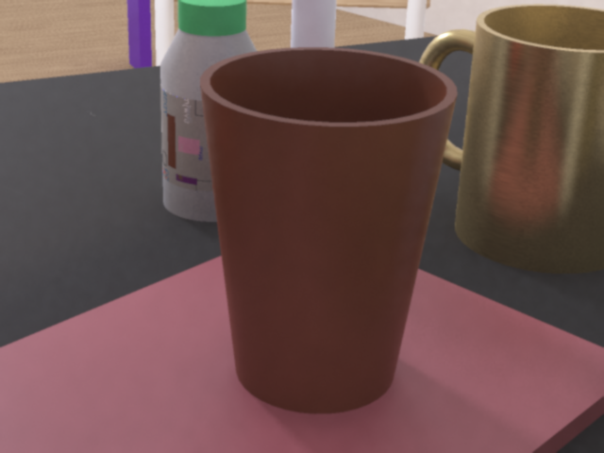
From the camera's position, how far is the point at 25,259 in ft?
1.474

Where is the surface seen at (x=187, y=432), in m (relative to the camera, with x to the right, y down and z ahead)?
(-0.035, 0.063, 0.330)

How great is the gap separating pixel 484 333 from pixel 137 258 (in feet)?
0.499

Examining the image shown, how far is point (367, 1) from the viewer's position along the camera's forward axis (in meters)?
1.616

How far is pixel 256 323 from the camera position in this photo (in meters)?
0.332

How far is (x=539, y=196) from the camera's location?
0.441 m

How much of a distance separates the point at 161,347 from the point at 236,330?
0.042 m

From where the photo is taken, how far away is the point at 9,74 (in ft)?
10.544

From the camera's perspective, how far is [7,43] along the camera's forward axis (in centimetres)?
350.3

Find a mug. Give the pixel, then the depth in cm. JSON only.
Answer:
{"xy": [531, 137], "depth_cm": 43.3}

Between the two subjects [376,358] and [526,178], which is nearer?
[376,358]

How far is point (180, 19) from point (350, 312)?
19.6cm

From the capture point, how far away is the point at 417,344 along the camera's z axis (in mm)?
382

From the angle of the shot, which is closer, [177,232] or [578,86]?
[578,86]

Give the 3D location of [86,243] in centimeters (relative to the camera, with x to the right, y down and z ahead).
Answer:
(-9.3, 0.8, 46.4)

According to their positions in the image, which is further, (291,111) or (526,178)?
(526,178)

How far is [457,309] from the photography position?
0.406 m

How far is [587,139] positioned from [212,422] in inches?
7.67
